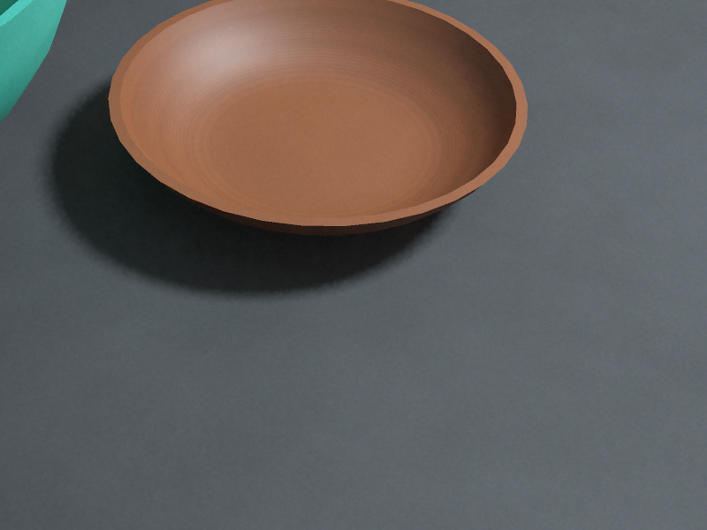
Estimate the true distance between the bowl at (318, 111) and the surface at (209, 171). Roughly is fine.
I'd say 43 mm.
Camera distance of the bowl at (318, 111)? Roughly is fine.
It's 353 mm away.
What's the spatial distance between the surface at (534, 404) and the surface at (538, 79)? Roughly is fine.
Estimated: 137 mm.
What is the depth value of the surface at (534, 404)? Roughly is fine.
Estimated at 278 mm.
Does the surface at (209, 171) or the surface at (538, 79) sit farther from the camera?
The surface at (538, 79) is farther.
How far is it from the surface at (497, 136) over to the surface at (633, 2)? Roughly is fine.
Roughly 120 mm.
